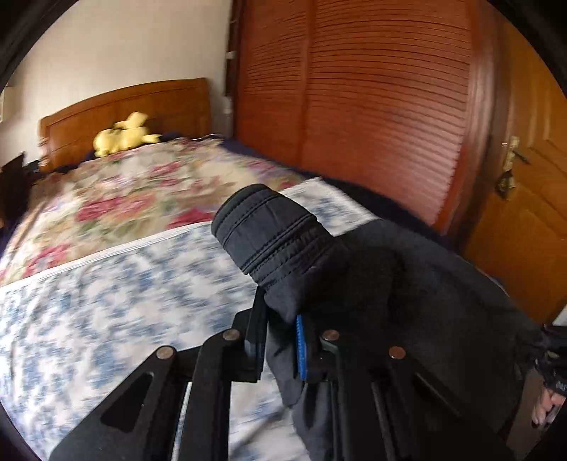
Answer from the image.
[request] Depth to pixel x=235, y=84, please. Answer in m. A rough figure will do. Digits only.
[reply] 1.18
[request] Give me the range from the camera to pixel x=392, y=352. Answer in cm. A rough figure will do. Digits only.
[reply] 6
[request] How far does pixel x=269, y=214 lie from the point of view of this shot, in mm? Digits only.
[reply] 101
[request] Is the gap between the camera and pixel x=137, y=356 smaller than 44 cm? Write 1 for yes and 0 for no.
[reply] 1
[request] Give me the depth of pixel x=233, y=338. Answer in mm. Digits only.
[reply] 75
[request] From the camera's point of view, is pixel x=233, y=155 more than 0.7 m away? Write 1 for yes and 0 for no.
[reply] 1
